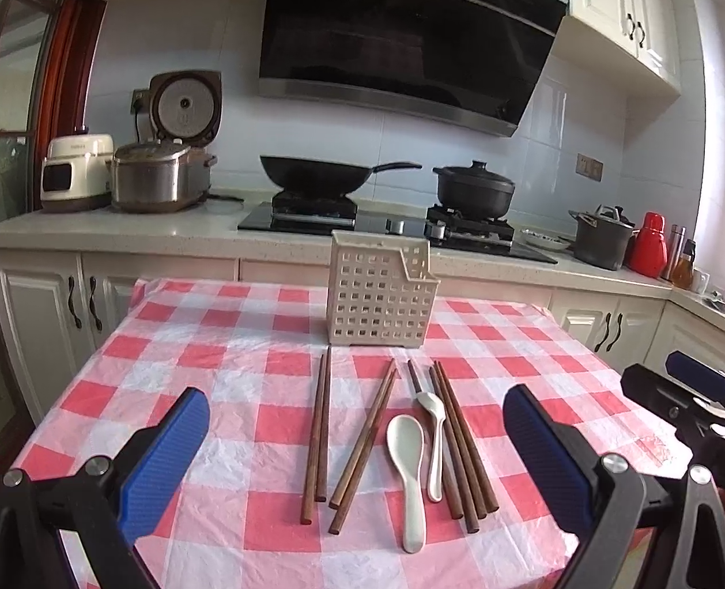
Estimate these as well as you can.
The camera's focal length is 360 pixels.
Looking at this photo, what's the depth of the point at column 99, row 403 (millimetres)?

That's 290 millimetres.

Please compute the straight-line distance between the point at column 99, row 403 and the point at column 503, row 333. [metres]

Around 0.623 metres, point to point.

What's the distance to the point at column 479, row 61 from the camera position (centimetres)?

Roughly 91.1 centimetres.

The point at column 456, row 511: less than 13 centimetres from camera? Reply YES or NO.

NO

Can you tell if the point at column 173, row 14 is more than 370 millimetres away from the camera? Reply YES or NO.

YES

